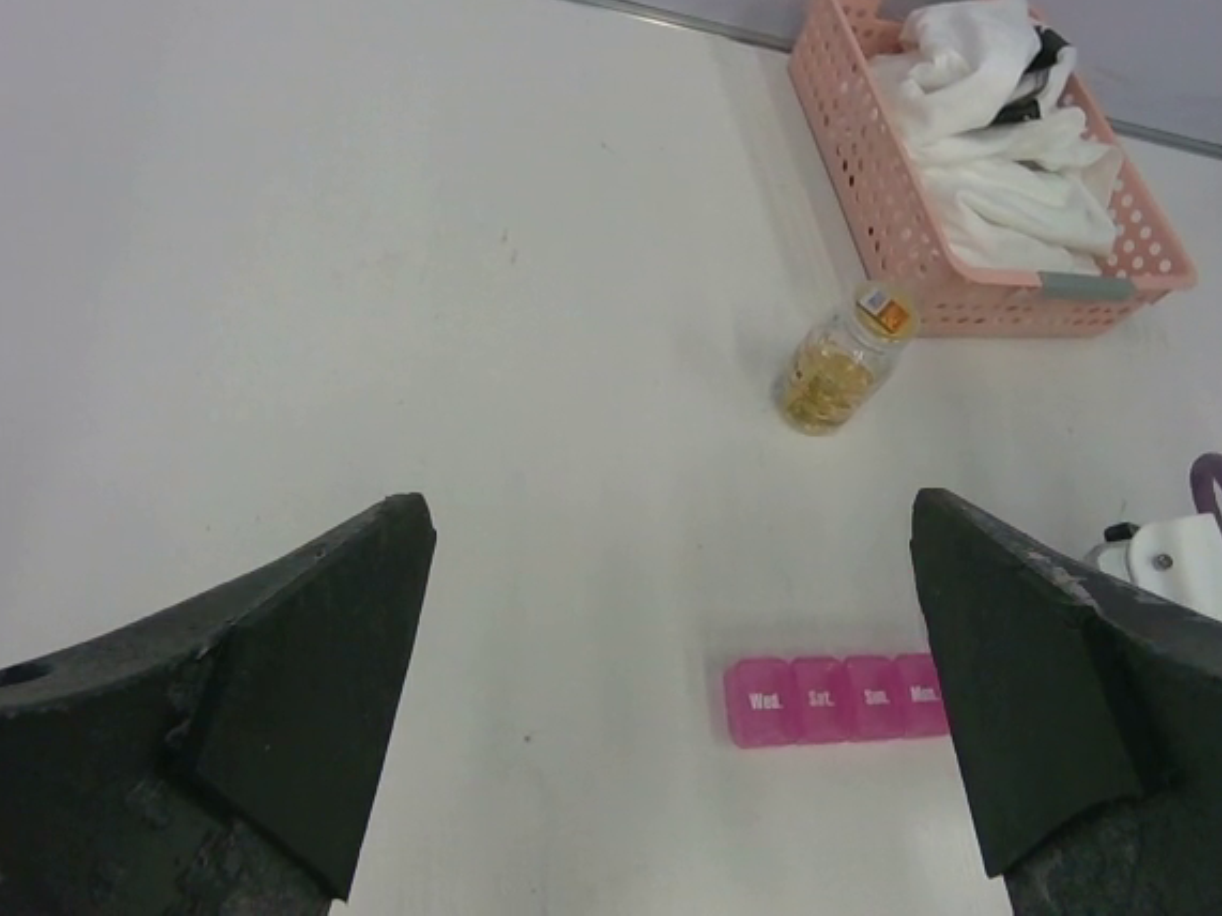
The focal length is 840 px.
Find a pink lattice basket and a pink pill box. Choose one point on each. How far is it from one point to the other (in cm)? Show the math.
Pink lattice basket: at (964, 300), depth ~ 52.3 cm
Pink pill box: at (812, 700), depth ~ 38.7 cm
Gap in the image plane ~ 23.3 cm
Depth gap = 52.3 - 38.7 = 13.6 cm
Distance = sqrt(gap in the image plane**2 + depth gap**2) = sqrt(23.3**2 + 13.6**2) = 27.0 cm
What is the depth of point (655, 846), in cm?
35.7
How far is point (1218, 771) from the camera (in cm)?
6.4
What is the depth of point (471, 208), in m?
0.499
